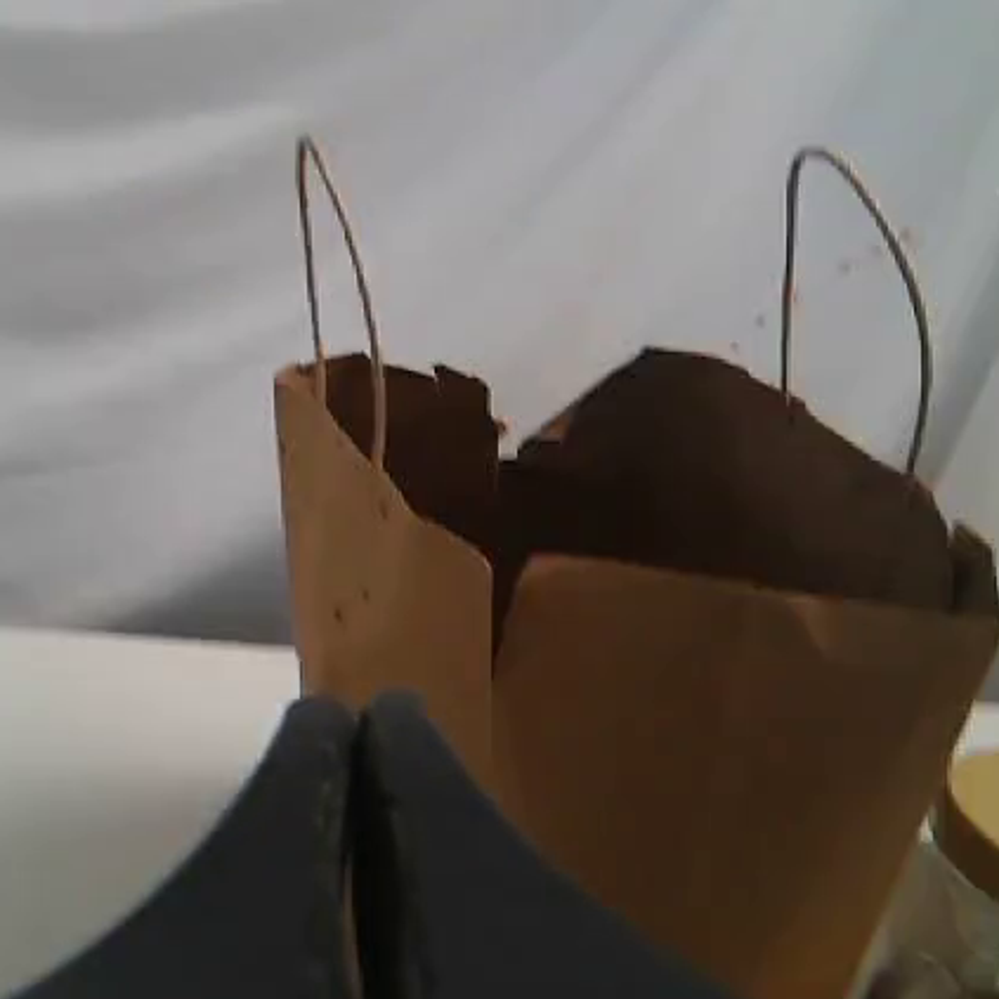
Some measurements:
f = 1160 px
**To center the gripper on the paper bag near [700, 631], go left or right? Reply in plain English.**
Relative to the end effector, the paper bag near [700, 631] falls on the right.

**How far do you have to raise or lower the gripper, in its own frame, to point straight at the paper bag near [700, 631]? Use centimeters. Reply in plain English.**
In the gripper frame, the vertical correction needed to align with the paper bag near [700, 631] is 7.5 centimeters down.

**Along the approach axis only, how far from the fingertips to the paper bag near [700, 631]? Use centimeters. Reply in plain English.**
In the gripper's forward direction, the gap from the tips to the paper bag near [700, 631] measures 19.6 centimeters.

